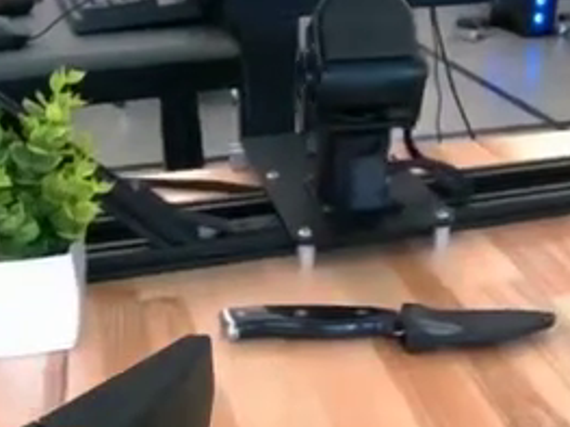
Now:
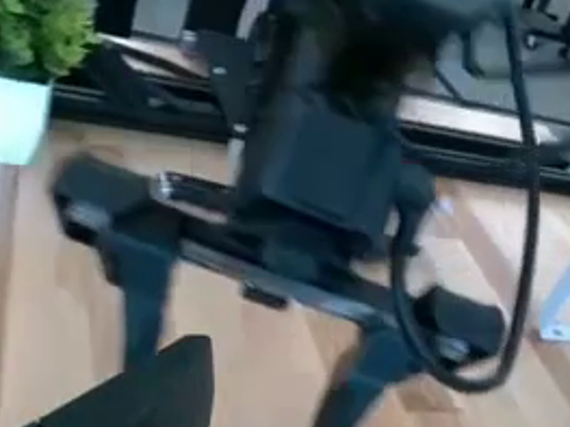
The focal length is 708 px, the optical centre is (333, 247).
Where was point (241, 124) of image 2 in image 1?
[305, 227]
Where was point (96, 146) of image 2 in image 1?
[151, 300]
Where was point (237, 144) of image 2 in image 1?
[306, 251]
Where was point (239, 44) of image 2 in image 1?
[292, 140]
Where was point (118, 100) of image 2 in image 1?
[164, 243]
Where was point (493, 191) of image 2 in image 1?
out of view
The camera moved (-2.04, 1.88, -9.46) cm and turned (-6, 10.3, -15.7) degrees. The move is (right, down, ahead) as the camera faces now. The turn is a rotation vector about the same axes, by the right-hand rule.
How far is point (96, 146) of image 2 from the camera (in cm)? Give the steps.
In image 1: (151, 300)
Lens distortion: small
Without the rotation = (151, 300) rotated by (6, -10.3, 15.7) degrees = (10, 155)
Disparity in x = 10 − 96 = -86 px
Pixels from centre = 10 − 333 = -323 px
Depth = (focal length × move right − pixels from centre × move ahead) / disparity = (708 × (-2.04) − (-323) × (-9.46)) / (-86) = (-1444.32 − 3055.58) / (-86) = -4499.9 / (-86) = 52.3 cm
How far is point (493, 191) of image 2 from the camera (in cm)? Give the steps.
In image 1: out of view, so can't triangulate
Estimated depth ≈ 71.1 cm
